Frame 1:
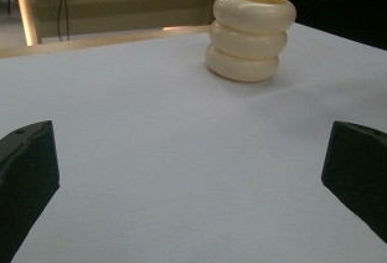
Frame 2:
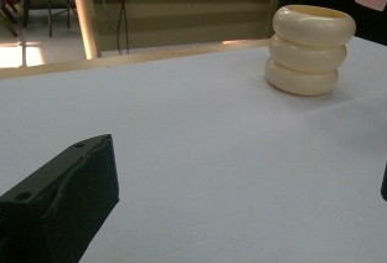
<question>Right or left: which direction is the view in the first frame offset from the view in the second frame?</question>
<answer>right</answer>
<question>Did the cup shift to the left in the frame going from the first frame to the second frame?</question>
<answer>no</answer>
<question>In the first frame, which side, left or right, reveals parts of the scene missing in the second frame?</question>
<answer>right</answer>
